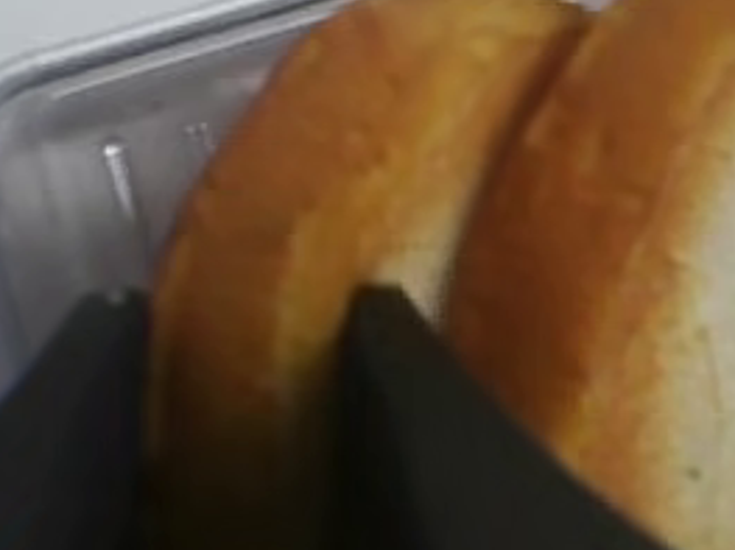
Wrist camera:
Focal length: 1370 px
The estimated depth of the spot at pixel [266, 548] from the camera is 11.5 cm.
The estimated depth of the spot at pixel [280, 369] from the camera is 11.2 cm.
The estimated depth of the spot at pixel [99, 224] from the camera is 18.6 cm.
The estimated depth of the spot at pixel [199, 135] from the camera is 18.7 cm.
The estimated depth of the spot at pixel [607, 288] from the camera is 12.1 cm.
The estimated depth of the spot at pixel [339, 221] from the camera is 11.3 cm.
